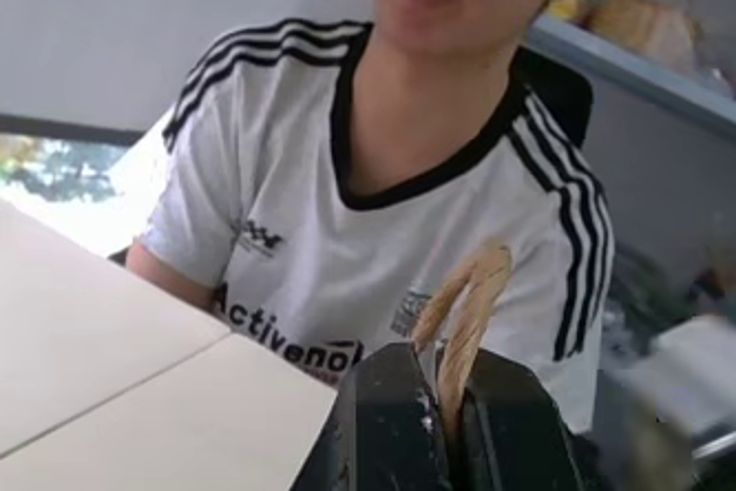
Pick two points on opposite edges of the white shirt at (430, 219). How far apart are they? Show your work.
Actual size: about 40.8 cm
Opposite edges: (171, 168), (613, 256)
Size in the image = sqrt((613 - 171)^2 + (256 - 168)^2) = 451 px
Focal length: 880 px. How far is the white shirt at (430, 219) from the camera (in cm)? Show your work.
Depth = focal length * actual size / size in the image = 880 * 40.8 / 451 = 79.6 cm
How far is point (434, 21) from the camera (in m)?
0.678
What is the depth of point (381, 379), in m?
0.080
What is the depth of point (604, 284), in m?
0.763
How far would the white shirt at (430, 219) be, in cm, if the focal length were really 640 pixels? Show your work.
Depth = focal length * actual size / size in the image = 640 * 40.8 / 451 = 57.9 cm
